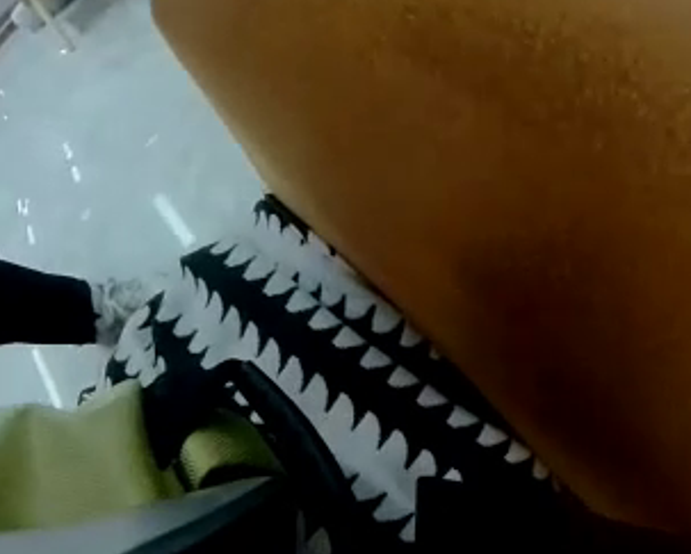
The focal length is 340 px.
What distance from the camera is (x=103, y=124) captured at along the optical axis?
0.949 m

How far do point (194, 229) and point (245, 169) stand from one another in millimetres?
164

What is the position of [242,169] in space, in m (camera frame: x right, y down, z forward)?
(-0.219, -0.232, 0.721)

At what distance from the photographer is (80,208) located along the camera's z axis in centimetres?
82.1

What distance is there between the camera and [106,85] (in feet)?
3.388

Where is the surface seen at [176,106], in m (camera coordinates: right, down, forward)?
(-0.462, -0.480, 0.869)

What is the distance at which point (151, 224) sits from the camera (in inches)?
29.15

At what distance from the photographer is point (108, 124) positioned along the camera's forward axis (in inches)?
37.36

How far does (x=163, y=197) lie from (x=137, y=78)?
1.836 feet

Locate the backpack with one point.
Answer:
(334, 359)

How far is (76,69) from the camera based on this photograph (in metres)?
1.171

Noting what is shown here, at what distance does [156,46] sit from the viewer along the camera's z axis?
1.002m

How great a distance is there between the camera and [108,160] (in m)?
0.875
